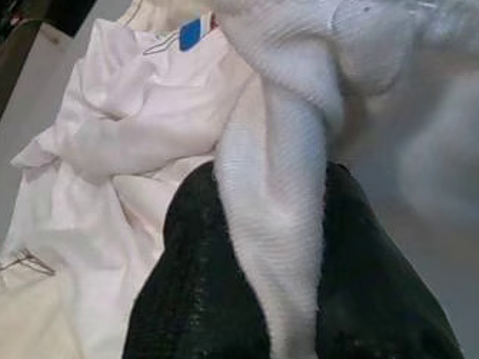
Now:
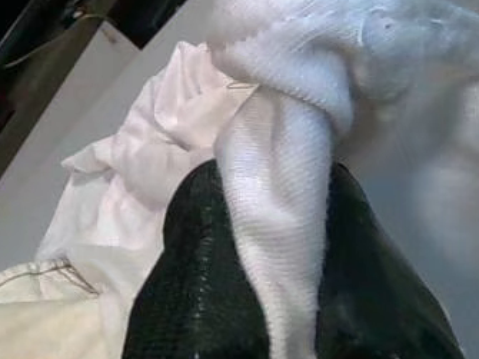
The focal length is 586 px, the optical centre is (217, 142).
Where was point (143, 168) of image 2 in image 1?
[82, 147]
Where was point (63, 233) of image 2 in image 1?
[23, 229]
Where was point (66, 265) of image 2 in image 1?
[27, 256]
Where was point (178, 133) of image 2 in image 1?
[108, 107]
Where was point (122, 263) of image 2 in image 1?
[76, 242]
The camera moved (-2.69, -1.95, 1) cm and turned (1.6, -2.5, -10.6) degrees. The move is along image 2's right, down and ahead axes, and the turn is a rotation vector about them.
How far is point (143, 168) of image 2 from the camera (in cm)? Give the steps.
In image 1: (82, 147)
Lens distortion: small
Without the rotation = (82, 147) rotated by (-1.6, 2.5, 10.6) degrees = (108, 141)
Parallax in x = 108 - 143 = -35 px
Pixels from centre = 108 - 217 = -109 px
Depth = (focal length * move right - pixels from centre * move ahead) / parallax = (586 * (-2.69) - (-109) * 1) / (-35) = (-1576.34 - (-109)) / (-35) = -1467.34 / (-35) = 41.9 cm
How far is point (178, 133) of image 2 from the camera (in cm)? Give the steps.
In image 1: (108, 107)
Lens distortion: small
Without the rotation = (108, 107) rotated by (-1.6, 2.5, 10.6) degrees = (141, 107)
Parallax in x = 141 - 178 = -37 px
Pixels from centre = 141 - 217 = -76 px
Depth = (focal length * move right - pixels from centre * move ahead) / parallax = (586 * (-2.69) - (-76) * 1) / (-37) = (-1576.34 - (-76)) / (-37) = -1500.34 / (-37) = 40.5 cm
